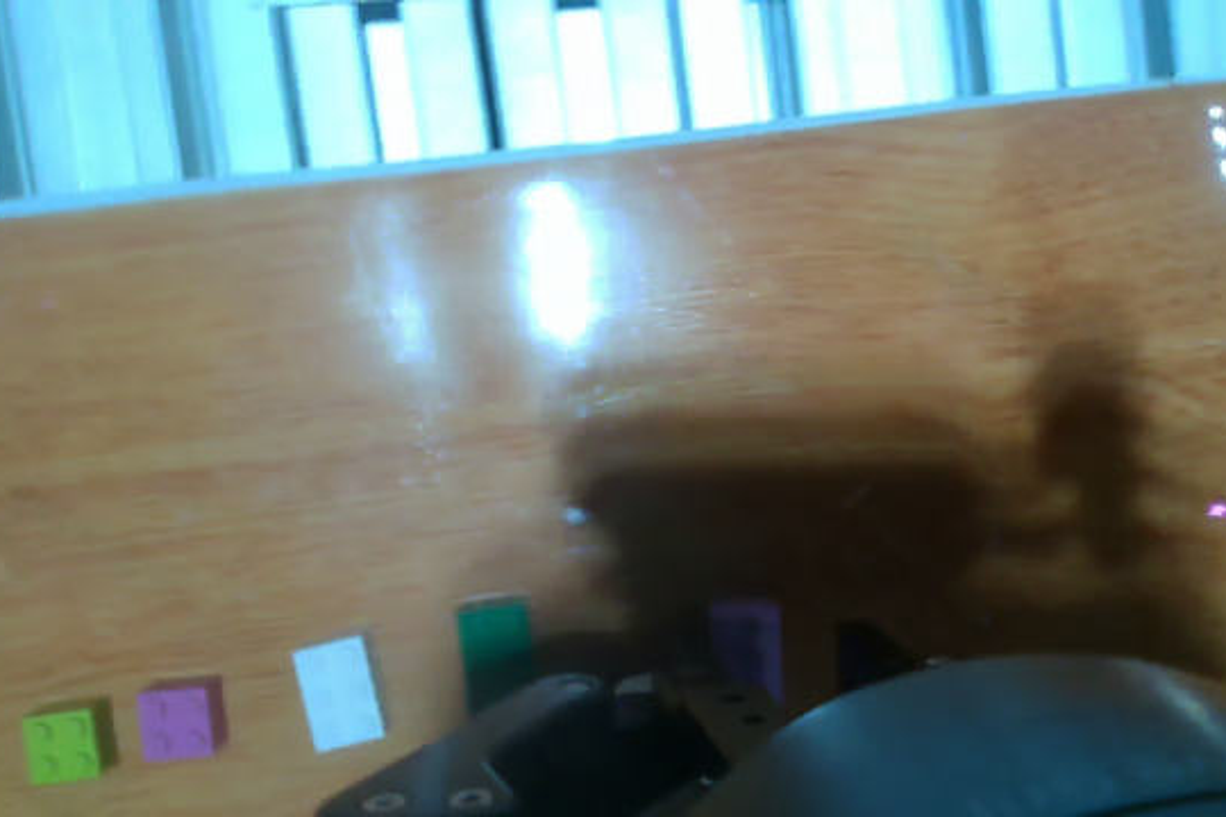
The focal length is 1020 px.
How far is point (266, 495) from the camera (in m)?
0.244
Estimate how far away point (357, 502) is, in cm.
24.4
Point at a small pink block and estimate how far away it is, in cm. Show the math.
Position in the image: (180, 704)
Edges: (178, 680), (186, 759)
Size in the image = √((186 − 178)² + (759 − 680)²) = 79 px
True size ≈ 1.8 cm
Distance = focal length × true size ÷ size in the image = 1020 × 1.8 ÷ 79 = 23.2 cm
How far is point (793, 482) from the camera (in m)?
0.246
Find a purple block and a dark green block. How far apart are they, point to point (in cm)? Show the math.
Purple block: at (745, 616), depth ≈ 24.7 cm
Dark green block: at (498, 643), depth ≈ 24.1 cm
Gap in the image plane ≈ 5.9 cm
Depth gap = 24.7 − 24.1 = 0.6 cm
Distance = √(gap in the image plane² + depth gap²) = √(5.9² + 0.6²) = 5.9 cm
